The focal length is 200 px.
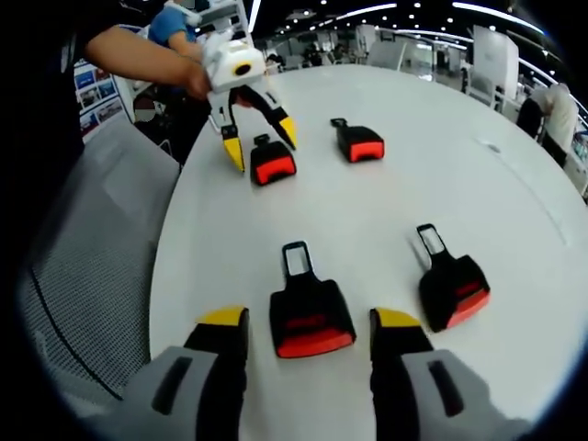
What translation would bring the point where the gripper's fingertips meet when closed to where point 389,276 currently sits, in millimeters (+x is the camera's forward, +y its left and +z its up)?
(11, -64, 22)

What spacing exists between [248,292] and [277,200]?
0.340ft

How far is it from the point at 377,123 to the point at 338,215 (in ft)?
0.789

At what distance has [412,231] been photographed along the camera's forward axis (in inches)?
6.16

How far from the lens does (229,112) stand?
0.739 feet

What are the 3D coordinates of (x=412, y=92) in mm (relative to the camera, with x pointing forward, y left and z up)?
(472, -383, 458)

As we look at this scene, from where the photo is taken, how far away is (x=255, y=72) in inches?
7.67

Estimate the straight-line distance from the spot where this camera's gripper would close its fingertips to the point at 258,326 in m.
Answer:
0.038

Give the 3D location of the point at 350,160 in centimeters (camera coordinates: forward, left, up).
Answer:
(22.4, -6.1, 7.9)

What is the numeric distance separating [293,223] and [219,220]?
88 millimetres

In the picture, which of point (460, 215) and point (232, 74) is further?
point (232, 74)

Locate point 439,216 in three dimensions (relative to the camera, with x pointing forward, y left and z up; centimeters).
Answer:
(16.0, -14.0, 0.8)

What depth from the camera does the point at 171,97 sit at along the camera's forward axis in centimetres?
67.9

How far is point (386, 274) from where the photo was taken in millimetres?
137

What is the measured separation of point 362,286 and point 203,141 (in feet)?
1.479

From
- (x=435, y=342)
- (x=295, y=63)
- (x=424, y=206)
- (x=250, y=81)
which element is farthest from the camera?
(x=295, y=63)

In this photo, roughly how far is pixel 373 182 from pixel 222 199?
0.596ft

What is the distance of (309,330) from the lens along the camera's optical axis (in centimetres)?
10.2

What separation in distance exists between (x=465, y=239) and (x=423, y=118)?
1.060 feet

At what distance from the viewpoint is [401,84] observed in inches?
22.37

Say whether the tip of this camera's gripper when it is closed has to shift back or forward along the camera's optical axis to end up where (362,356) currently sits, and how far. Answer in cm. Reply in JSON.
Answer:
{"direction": "back", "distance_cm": 2.3}

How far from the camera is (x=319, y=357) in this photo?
0.107 metres

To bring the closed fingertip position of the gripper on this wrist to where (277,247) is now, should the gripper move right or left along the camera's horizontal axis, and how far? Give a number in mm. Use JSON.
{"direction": "left", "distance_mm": 25}

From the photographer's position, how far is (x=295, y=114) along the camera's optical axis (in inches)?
15.16

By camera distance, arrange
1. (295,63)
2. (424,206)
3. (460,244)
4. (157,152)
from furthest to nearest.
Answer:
(295,63), (157,152), (424,206), (460,244)

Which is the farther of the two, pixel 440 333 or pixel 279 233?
pixel 279 233

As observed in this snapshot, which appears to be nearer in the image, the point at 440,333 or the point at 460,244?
the point at 440,333
